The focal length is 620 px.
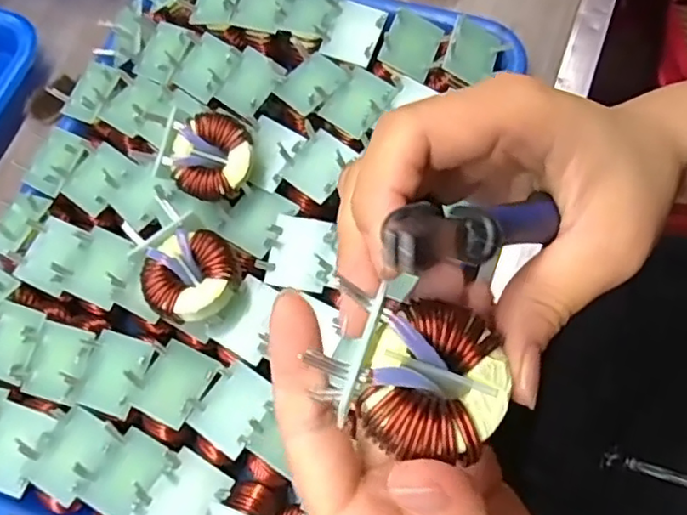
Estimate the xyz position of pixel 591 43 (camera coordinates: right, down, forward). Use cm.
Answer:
(15.2, -13.1, 36.3)

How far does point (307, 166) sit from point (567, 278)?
17.8 centimetres

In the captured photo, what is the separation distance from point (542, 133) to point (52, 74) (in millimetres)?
364

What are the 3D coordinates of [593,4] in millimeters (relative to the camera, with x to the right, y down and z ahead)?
(158, -159, 370)

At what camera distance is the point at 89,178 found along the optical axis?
0.338 metres

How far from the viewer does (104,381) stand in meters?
0.305

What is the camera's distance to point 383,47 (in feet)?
1.076

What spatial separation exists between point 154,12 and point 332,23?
0.367 feet

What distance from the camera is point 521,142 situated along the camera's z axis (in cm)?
16.4

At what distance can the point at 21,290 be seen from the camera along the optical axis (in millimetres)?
331

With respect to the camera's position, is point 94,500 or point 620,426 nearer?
point 94,500

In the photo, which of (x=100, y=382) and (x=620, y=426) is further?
(x=620, y=426)

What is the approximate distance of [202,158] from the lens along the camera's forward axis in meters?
0.295

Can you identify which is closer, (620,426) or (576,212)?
(576,212)

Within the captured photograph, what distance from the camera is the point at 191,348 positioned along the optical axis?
0.306 m

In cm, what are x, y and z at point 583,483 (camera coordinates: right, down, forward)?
(15.8, 14.6, 41.2)

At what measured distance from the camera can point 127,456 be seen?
294mm

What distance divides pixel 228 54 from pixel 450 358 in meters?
0.242

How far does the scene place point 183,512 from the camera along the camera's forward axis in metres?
0.282

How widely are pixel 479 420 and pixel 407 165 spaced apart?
6.6cm

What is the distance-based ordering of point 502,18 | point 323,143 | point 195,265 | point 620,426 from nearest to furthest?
point 195,265 → point 323,143 → point 502,18 → point 620,426

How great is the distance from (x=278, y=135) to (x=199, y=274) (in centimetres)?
9.2

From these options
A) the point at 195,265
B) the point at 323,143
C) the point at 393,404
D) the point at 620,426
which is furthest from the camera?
the point at 620,426
